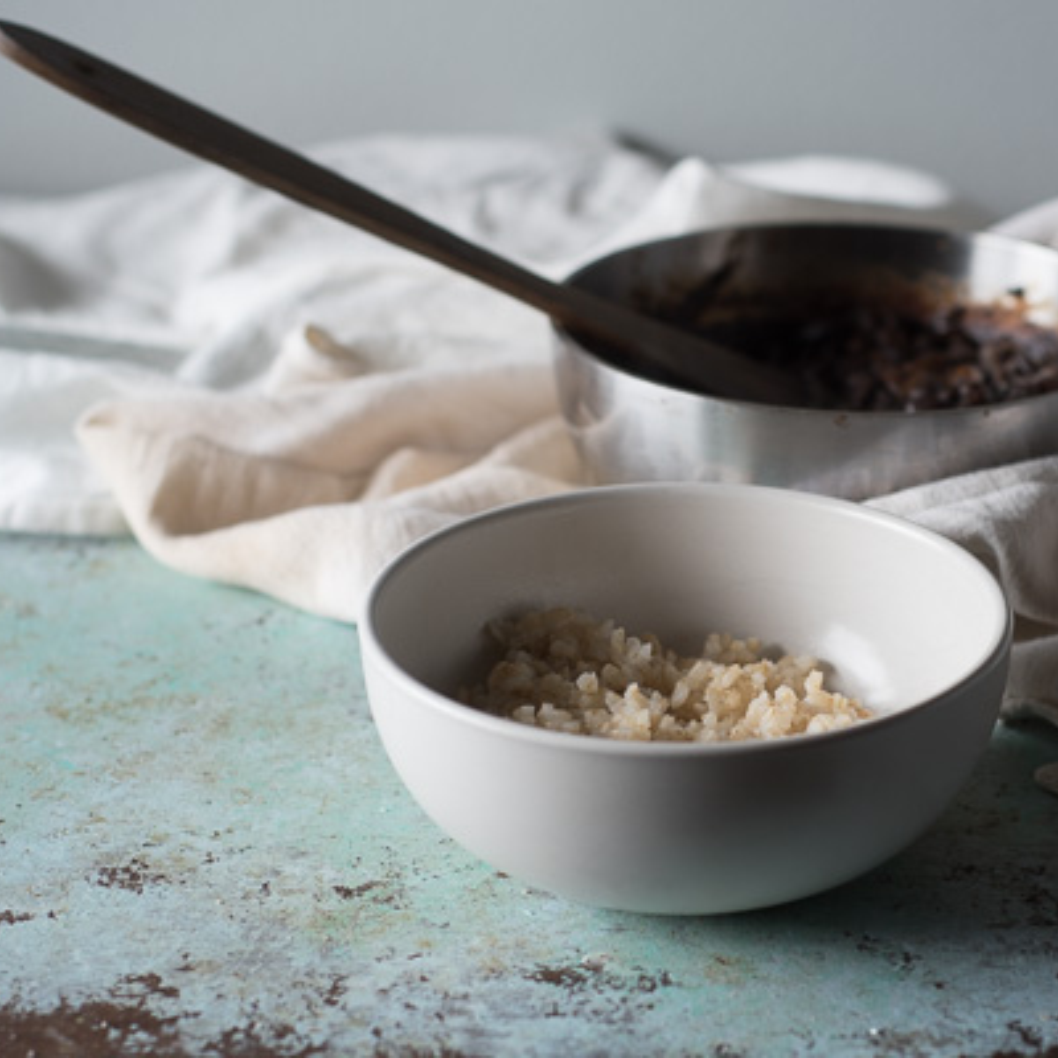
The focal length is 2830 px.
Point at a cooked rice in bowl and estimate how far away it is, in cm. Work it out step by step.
Location: (649, 683)
Edges: (495, 667), (866, 710)
Size in the image = sqrt((866 - 495)^2 + (710 - 667)^2) = 373 px
Physical size ≈ 9.5 cm
Depth = focal length * physical size / size in the image = 2830 * 9.5 / 373 = 72.1 cm
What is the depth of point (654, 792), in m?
0.632
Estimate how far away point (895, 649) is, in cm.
75.2
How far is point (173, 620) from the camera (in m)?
0.844
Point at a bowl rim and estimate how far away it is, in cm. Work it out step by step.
Location: (670, 747)
Edges: (358, 630), (1014, 620)
Size in the image = sqrt((1014 - 358)^2 + (630 - 620)^2) = 656 px
Physical size ≈ 15.2 cm
Depth = focal length * physical size / size in the image = 2830 * 15.2 / 656 = 65.6 cm
